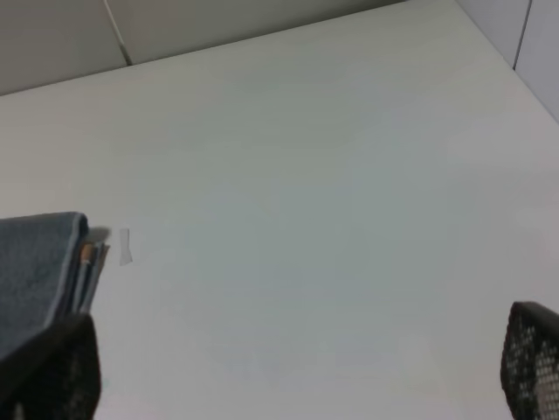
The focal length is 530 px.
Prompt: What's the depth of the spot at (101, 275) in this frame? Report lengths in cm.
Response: 46.2cm

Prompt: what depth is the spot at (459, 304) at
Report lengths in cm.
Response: 40.7cm

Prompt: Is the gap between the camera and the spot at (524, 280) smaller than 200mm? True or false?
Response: false

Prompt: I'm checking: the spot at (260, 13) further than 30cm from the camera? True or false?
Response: true

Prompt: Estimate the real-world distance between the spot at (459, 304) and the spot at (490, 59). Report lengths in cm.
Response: 31.2cm

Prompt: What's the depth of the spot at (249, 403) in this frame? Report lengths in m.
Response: 0.375m

